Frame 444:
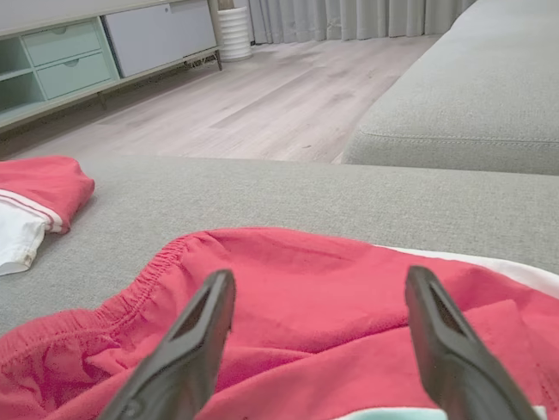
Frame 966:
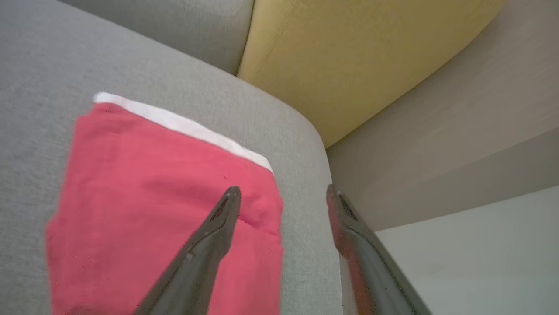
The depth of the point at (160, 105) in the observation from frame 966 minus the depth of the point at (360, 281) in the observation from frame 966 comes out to 15 cm.
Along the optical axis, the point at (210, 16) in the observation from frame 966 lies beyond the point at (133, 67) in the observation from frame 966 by 16 cm.
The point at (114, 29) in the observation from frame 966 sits 23 cm from the camera.
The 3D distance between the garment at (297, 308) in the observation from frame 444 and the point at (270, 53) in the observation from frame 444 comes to 372 cm.
